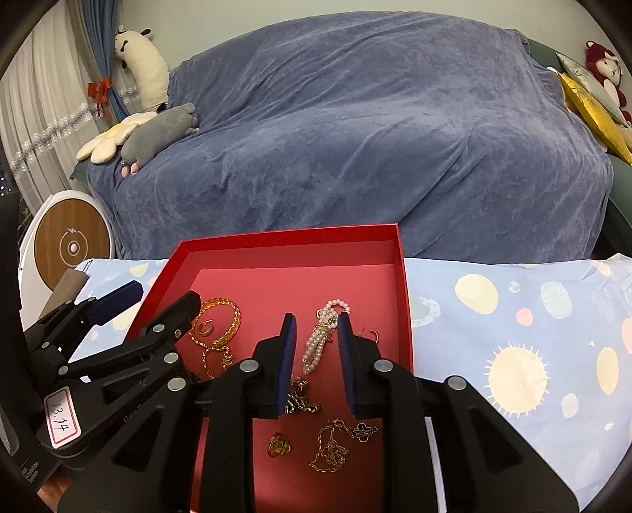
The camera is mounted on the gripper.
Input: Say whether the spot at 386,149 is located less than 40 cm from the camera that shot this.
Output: no
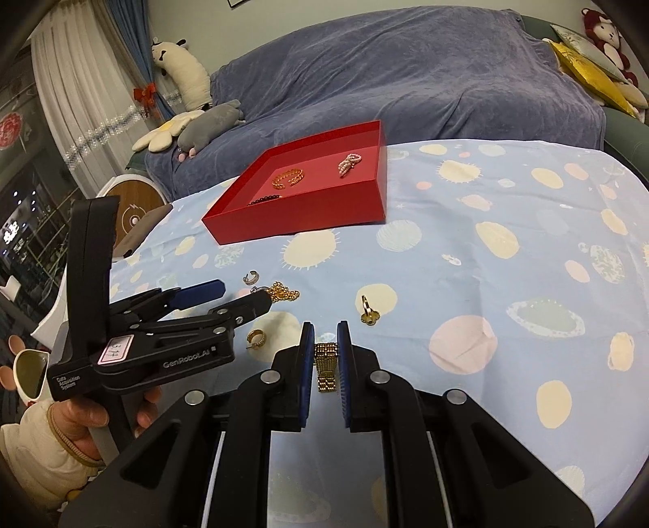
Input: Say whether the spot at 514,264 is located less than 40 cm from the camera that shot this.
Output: yes
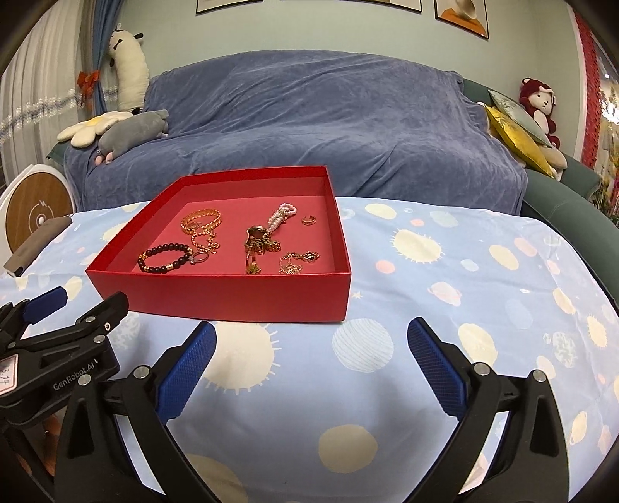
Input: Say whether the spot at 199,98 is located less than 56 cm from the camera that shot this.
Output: no
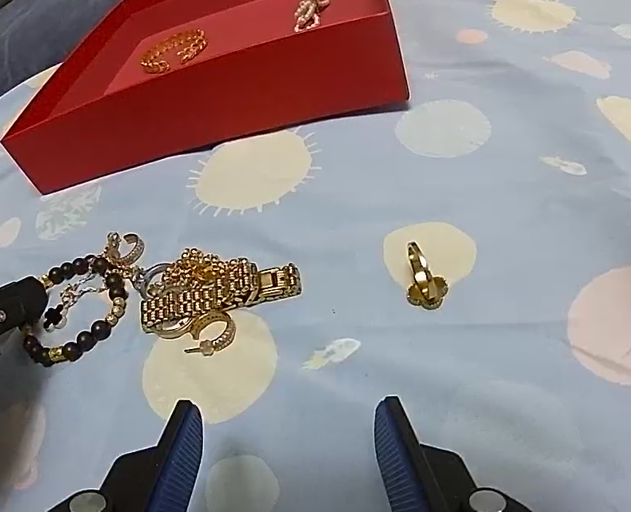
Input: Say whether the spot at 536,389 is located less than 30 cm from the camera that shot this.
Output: yes
